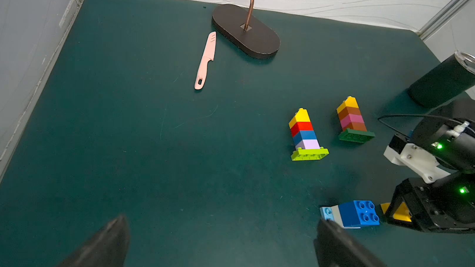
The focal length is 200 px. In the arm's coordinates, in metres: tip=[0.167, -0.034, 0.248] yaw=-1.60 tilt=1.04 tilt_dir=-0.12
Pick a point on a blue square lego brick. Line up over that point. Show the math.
Blue square lego brick: pixel (358, 213)
Where the gripper would land: (197, 245)
Error right in the image: about 0.238 m
Error up in the image: about 0.037 m
Image right, in the arm's axes = (cos(yaw), sin(yaw)) = (cos(-1.60), sin(-1.60)) = (-0.029, -1.000)
Image up, in the arm's axes = (-sin(yaw), cos(yaw)) = (1.000, -0.029)
Move = error right * image right + error up * image up = 0.238 * (-0.029, -1.000) + 0.037 * (1.000, -0.029) = (0.030, -0.239) m
Target = tip + move = (0.167, -0.034) + (0.030, -0.239) = (0.197, -0.273) m
Distance to move = sqrt(0.030^2 + (-0.239)^2) = 0.241 m
Lined up before moving (within 0.02 m)? 0.241 >= 0.02, so no
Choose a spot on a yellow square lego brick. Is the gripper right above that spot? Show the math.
Yellow square lego brick: pixel (301, 116)
Where the gripper would land: (197, 245)
Error right in the image: about 0.200 m
Error up in the image: about 0.216 m
Image right, in the arm's axes = (cos(yaw), sin(yaw)) = (cos(-1.60), sin(-1.60)) = (-0.029, -1.000)
Image up, in the arm's axes = (-sin(yaw), cos(yaw)) = (1.000, -0.029)
Move = error right * image right + error up * image up = 0.200 * (-0.029, -1.000) + 0.216 * (1.000, -0.029) = (0.210, -0.206) m
Target = tip + move = (0.167, -0.034) + (0.210, -0.206) = (0.377, -0.240) m
Distance to move = sqrt(0.210^2 + (-0.206)^2) = 0.294 m
Lined up (within 0.02 m)? 0.294 >= 0.02, so no
